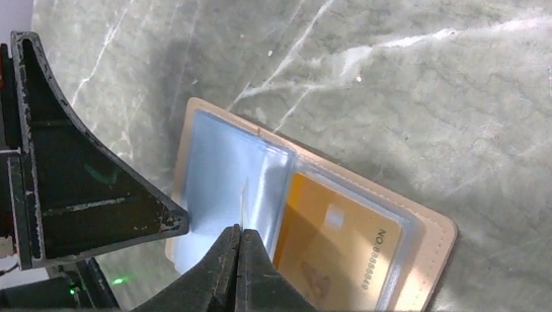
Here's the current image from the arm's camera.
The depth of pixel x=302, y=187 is 0.190 m.
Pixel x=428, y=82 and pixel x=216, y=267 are 0.100 m apart.
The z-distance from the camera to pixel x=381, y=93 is 0.168 m.
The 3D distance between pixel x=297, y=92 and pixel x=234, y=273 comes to 0.114 m.
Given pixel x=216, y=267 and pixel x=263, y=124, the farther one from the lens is pixel x=263, y=124.
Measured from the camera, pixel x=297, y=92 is 0.198 m away.
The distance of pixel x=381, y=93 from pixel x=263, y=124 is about 0.065 m.
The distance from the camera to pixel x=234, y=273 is 0.101 m.
